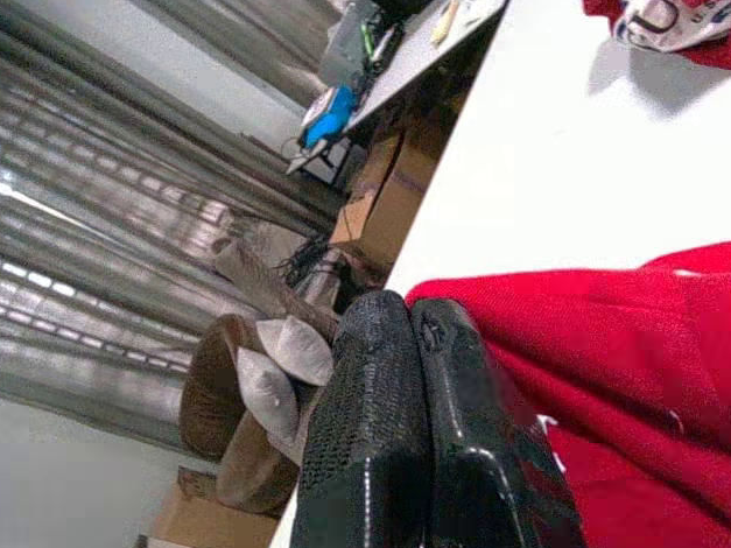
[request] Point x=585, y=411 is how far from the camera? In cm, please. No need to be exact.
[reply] ~9 centimetres.
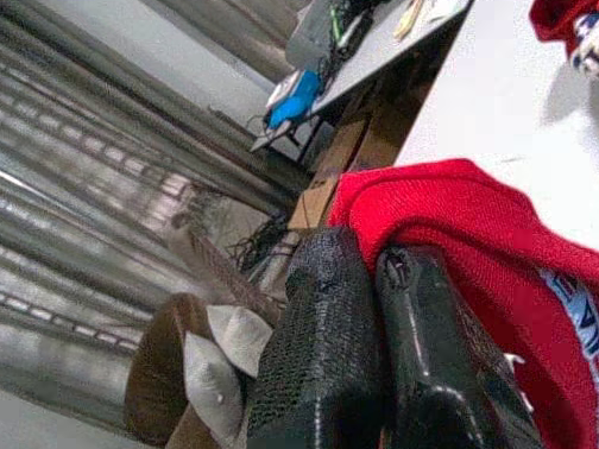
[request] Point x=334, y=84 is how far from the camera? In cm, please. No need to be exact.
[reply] ~142 centimetres.
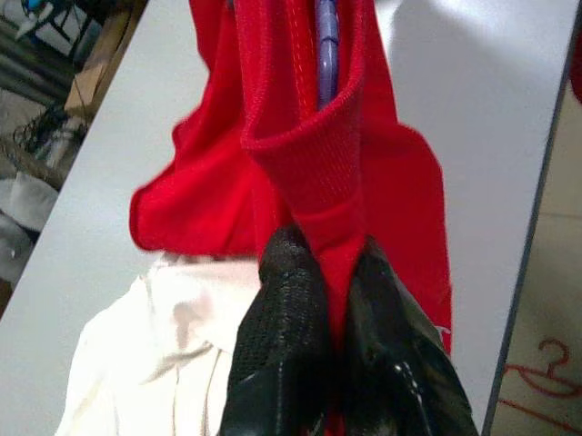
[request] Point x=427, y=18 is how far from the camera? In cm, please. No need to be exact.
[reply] ~28 centimetres.
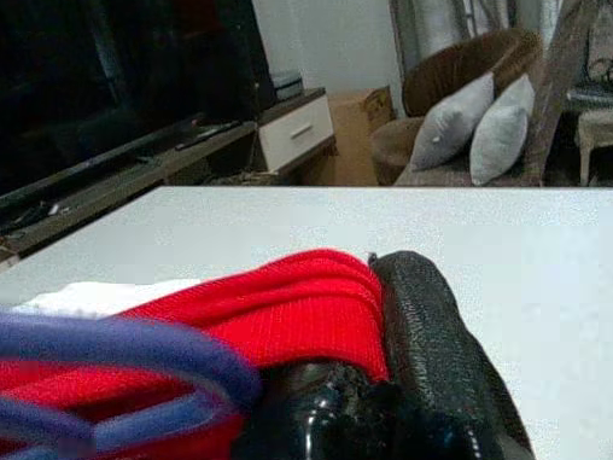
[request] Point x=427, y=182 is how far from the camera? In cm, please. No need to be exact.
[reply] ~138 centimetres.
